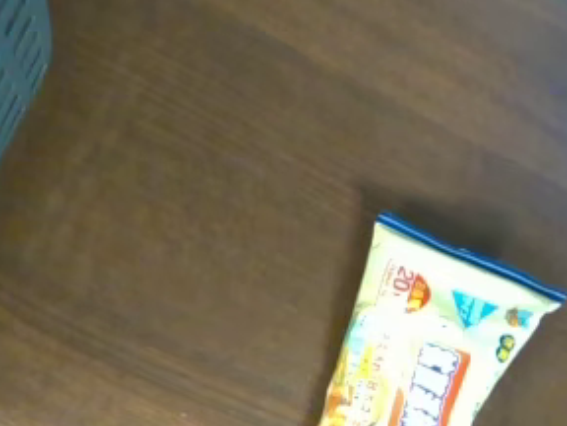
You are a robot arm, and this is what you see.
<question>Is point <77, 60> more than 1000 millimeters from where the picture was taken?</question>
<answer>no</answer>
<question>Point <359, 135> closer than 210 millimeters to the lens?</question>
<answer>no</answer>
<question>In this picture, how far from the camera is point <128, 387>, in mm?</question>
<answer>434 millimeters</answer>
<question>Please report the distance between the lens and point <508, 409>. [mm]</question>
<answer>473 millimeters</answer>
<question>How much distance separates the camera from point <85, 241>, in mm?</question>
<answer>447 millimeters</answer>
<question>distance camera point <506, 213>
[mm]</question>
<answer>498 millimeters</answer>
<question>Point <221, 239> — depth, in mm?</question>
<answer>461 millimeters</answer>
